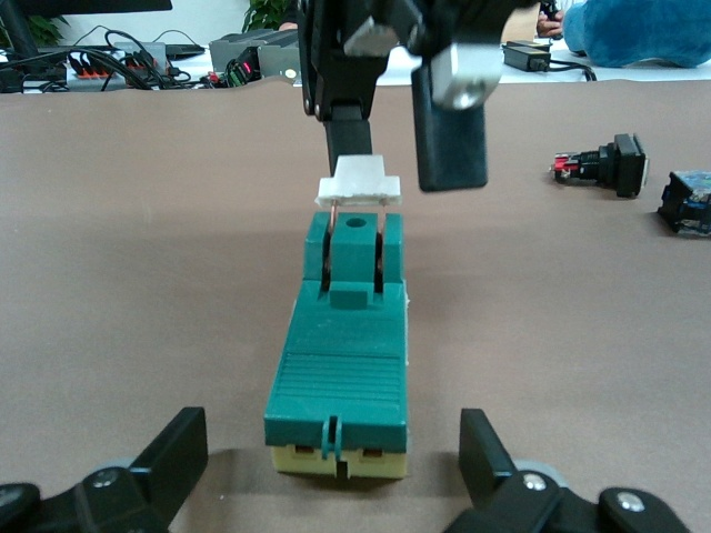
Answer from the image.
What distance is point <132, 137> from the camera at?
Answer: Looking through the camera, point <132, 137> is about 46.3 centimetres away.
Going by depth from the camera, is point <551, 118> the nearer one relative to point <614, 320>?
Answer: No
Depth to point <149, 198>, please.
Answer: The camera sees point <149, 198> at a depth of 32.8 centimetres.
Does point <687, 31> appear deeper in the image than point <616, 112>?
Answer: Yes
Work out how far point <348, 220> is from the camera's viewpoint.
Answer: Point <348, 220> lies at roughly 19.1 centimetres from the camera.
How much is the distance from point <614, 320> to point <149, 198>?
Answer: Point <149, 198> lies at a distance from point <614, 320> of about 31.9 centimetres.
I need the actual distance from point <132, 137> to point <551, 118>, not the on-screen one.
Answer: The direct distance between point <132, 137> and point <551, 118> works out to 46.9 centimetres.
